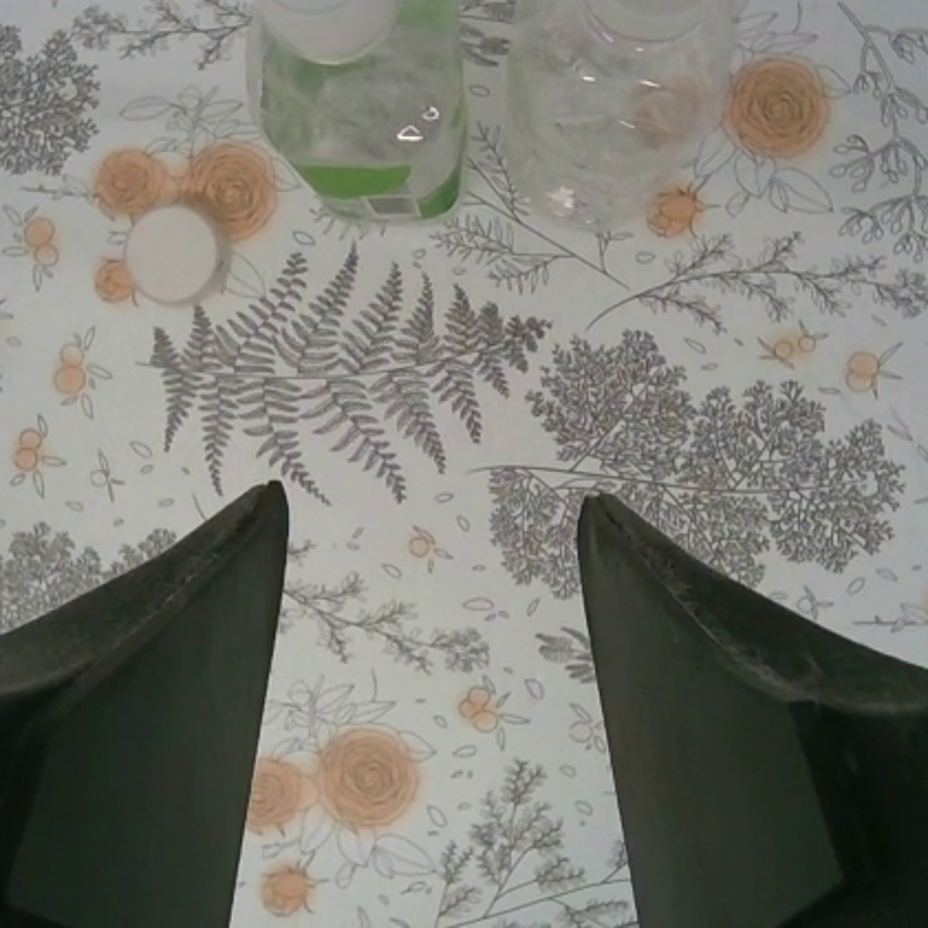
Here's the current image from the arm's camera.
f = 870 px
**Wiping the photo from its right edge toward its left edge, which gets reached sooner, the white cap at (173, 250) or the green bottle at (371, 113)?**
the green bottle

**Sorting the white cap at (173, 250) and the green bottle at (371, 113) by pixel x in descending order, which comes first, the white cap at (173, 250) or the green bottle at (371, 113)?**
the green bottle

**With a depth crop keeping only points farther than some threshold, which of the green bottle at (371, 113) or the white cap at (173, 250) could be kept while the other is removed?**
the white cap

